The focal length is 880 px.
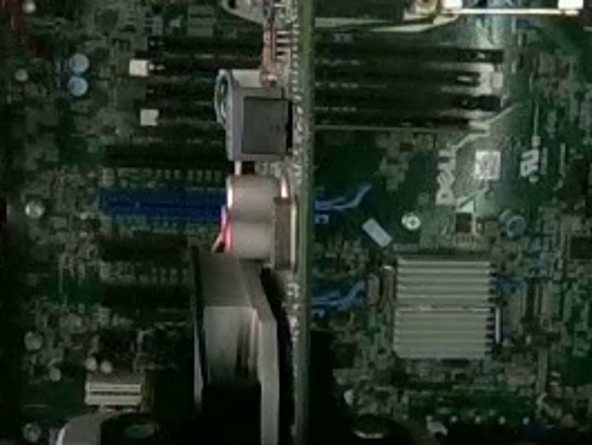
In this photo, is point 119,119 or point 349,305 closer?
point 119,119

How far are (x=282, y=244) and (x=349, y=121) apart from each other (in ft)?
0.821

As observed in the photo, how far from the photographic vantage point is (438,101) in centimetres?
38.7

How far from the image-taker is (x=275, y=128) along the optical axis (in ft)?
0.441

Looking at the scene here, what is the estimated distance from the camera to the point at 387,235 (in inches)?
15.69

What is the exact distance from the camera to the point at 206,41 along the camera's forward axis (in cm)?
36.8

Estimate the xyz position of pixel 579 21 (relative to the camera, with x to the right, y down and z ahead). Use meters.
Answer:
(0.123, -0.088, 0.391)

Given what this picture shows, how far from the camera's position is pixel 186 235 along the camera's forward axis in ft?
1.266

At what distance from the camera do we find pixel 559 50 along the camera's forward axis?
1.293 feet

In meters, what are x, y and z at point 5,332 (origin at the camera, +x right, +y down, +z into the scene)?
(-0.128, 0.048, 0.384)

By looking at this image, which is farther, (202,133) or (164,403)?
(202,133)

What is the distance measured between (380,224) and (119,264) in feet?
0.380

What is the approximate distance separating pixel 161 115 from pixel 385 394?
160 mm

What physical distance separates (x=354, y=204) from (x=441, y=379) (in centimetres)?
9.3

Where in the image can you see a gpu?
(262, 133)

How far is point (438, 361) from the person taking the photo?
0.413 metres

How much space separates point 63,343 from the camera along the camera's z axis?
0.389 meters

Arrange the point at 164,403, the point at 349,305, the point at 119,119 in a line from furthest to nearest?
the point at 349,305, the point at 119,119, the point at 164,403
